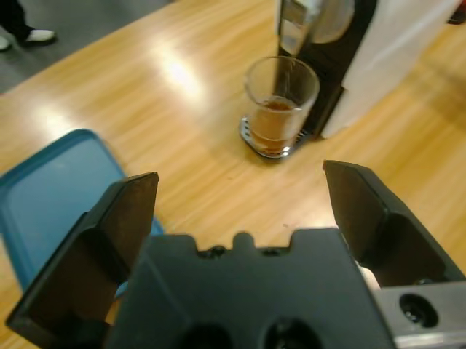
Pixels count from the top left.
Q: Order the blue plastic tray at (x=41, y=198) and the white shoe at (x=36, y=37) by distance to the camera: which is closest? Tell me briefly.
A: The blue plastic tray.
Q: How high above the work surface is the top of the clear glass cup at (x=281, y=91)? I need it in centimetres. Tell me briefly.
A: It reaches 10.9 centimetres.
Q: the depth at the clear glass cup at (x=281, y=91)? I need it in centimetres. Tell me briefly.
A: Close to 25.8 centimetres.
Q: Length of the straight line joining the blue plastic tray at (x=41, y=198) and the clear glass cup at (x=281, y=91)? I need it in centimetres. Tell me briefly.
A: About 34.8 centimetres apart.
